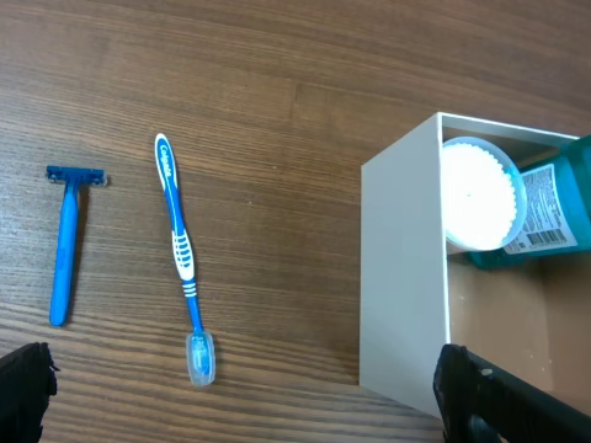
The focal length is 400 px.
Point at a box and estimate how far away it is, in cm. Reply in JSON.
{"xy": [542, 315], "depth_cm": 35.5}
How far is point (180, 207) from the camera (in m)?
0.310
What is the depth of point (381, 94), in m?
0.371
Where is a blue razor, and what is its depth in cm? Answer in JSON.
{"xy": [79, 177], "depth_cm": 28.9}
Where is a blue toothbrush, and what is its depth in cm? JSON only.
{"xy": [200, 346], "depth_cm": 27.5}
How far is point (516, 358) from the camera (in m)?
0.341
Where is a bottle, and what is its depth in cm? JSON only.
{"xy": [580, 183], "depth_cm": 25.0}
